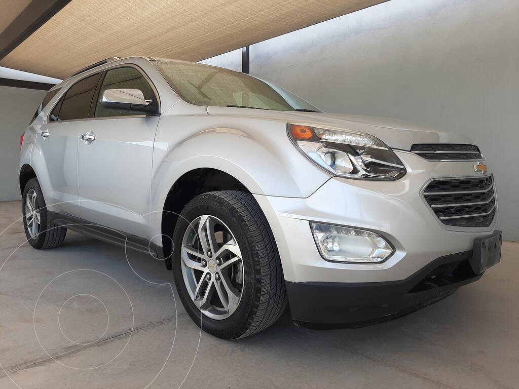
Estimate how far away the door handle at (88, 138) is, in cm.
264.5
